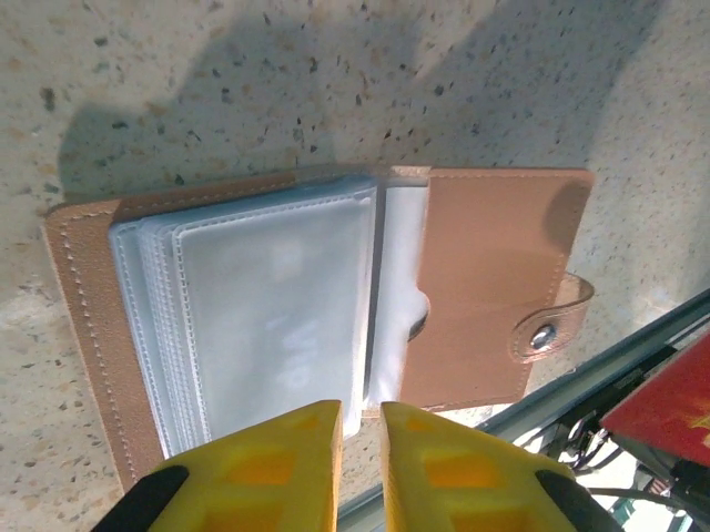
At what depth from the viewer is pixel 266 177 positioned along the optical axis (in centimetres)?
11.4

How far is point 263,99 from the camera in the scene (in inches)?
4.21

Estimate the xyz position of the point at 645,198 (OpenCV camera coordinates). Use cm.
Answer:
(17.7, -4.1, 26.1)

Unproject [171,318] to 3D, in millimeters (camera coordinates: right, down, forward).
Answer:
(-45, 13, 105)

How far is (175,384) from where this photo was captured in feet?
0.38

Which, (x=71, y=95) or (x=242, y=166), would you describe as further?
(x=242, y=166)

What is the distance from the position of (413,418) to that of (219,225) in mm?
59

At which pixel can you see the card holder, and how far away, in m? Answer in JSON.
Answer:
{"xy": [499, 277], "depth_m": 0.150}

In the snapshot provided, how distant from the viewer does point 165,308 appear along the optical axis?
0.10 m

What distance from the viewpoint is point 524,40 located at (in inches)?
5.85

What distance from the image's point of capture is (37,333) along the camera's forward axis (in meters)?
0.10

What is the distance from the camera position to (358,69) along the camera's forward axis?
11.8 centimetres

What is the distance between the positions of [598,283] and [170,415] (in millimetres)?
261

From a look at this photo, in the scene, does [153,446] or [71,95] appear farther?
[153,446]

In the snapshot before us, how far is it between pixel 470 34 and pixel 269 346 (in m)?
0.11

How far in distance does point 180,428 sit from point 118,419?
0.054 feet

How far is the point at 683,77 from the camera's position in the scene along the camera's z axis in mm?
225

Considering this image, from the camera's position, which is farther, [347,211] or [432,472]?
[347,211]
